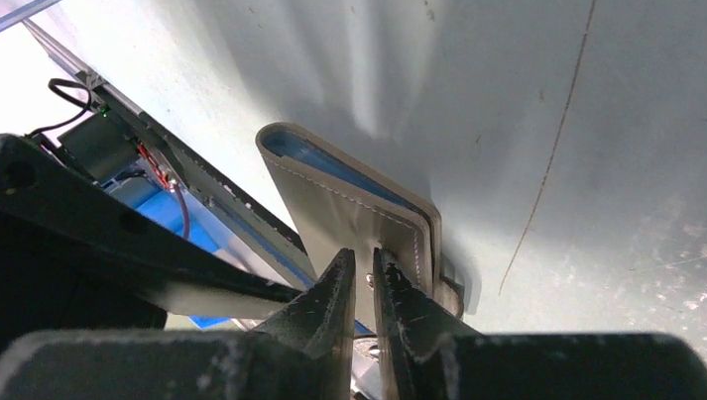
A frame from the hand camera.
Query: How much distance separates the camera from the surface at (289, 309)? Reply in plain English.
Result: Seen from the camera, the surface at (289, 309) lies at a depth of 9.1 cm.
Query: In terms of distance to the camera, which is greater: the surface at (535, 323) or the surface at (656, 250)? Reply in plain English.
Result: Comparing how far the surface at (535, 323) and the surface at (656, 250) are from the camera, the farther is the surface at (535, 323).
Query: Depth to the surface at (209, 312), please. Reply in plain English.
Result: From where the picture was taken, the surface at (209, 312) is about 16.7 cm away.
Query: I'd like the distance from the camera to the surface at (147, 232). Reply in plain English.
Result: Seen from the camera, the surface at (147, 232) lies at a depth of 14.0 cm.
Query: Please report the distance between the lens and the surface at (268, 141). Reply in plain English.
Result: The z-distance from the camera to the surface at (268, 141) is 15.5 cm.
